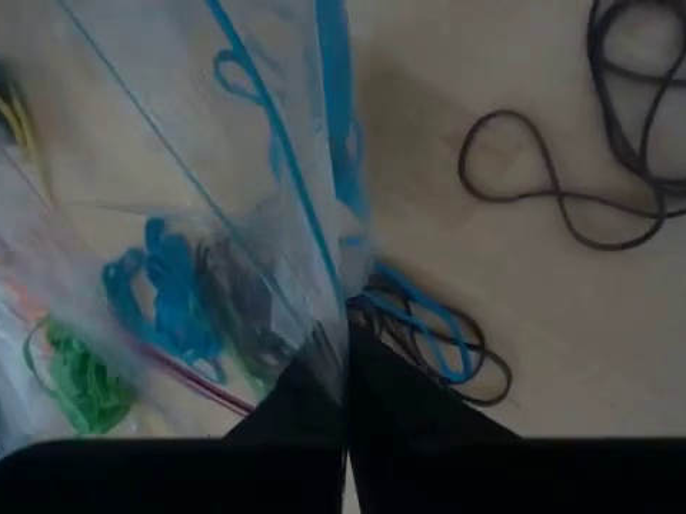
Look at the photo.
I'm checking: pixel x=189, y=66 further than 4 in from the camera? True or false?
True.
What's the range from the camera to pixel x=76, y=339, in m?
About 0.301 m.
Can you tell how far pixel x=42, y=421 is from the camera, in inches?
About 12.1 in.
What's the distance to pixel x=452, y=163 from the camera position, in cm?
About 18.7 cm.
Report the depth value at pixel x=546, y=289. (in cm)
About 18.2 cm.
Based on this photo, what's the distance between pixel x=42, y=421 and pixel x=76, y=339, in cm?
About 6.9 cm.
